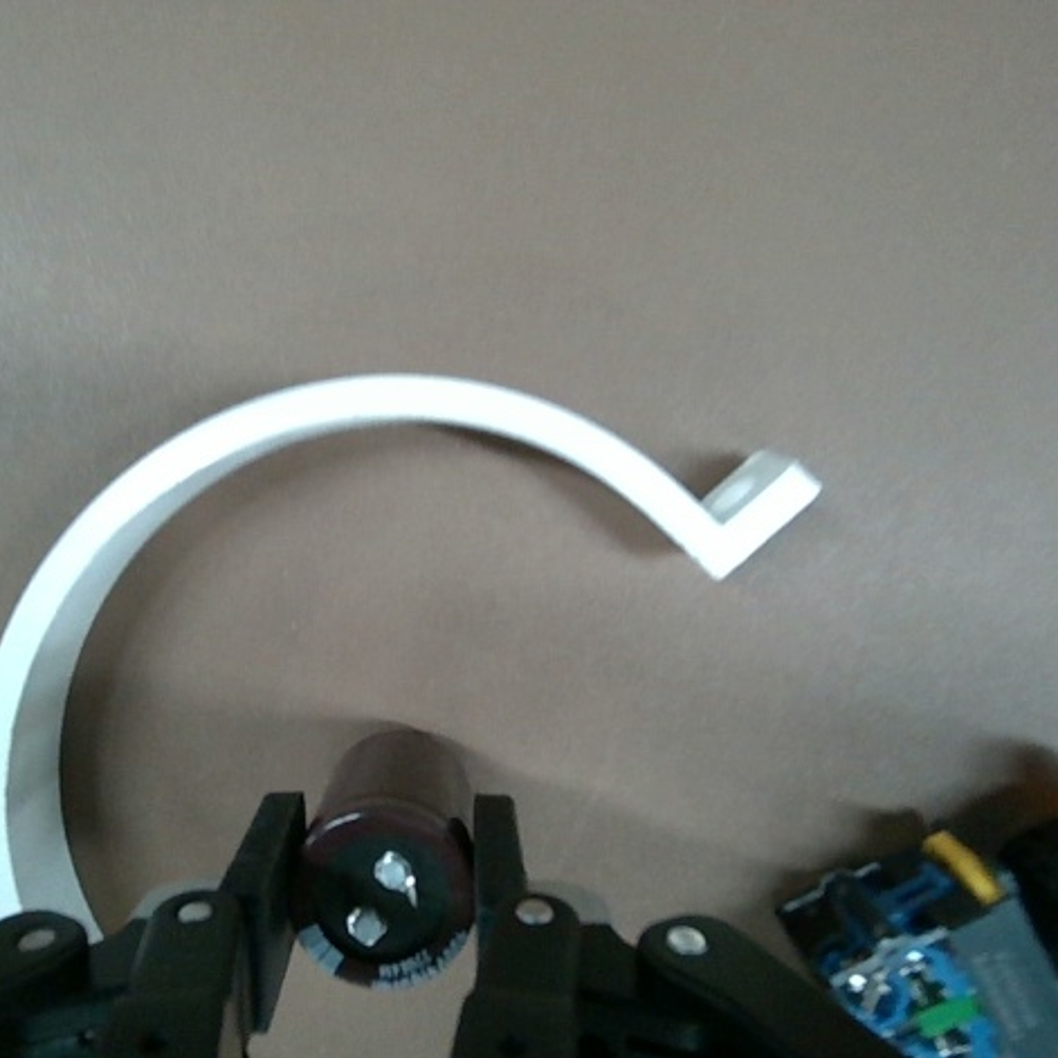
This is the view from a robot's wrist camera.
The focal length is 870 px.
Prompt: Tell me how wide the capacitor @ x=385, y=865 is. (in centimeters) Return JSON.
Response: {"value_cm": 2.6}

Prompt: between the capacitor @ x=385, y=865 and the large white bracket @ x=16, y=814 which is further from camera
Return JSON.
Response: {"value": "large white bracket"}

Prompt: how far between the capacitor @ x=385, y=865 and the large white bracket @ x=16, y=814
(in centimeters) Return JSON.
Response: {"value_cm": 7.7}

